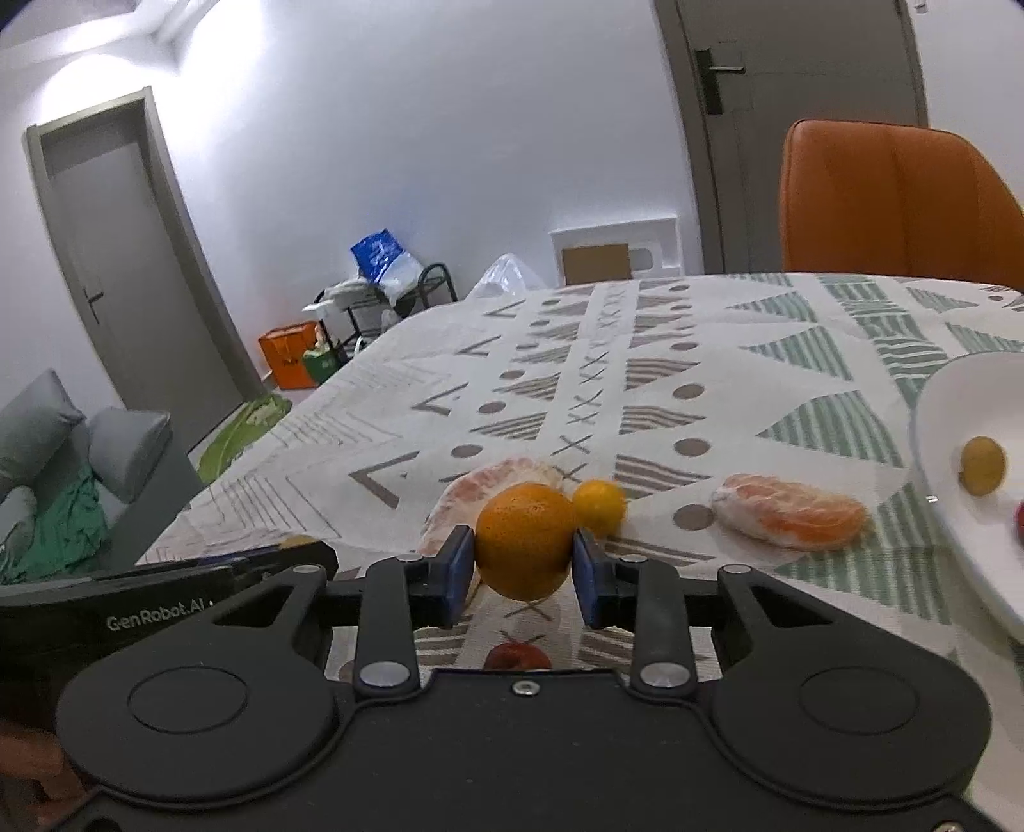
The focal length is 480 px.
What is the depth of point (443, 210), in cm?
172.6
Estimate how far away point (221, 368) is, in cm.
234.4
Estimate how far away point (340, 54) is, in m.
1.404
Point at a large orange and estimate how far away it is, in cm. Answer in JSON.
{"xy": [528, 524], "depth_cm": 12.6}
